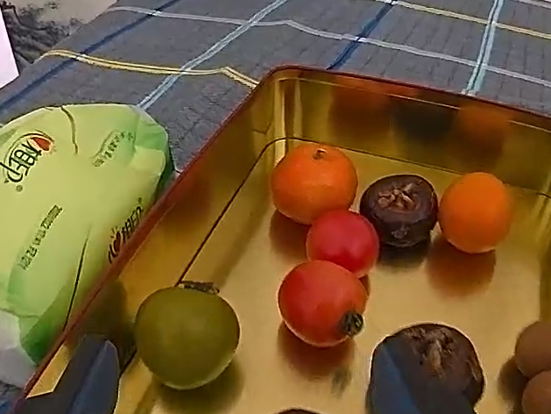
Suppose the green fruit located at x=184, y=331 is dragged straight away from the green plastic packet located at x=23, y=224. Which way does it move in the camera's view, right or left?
Right
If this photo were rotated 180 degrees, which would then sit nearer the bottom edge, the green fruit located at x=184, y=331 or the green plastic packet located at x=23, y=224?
The green plastic packet
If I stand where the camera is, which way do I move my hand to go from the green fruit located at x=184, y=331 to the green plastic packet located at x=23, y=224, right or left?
Left
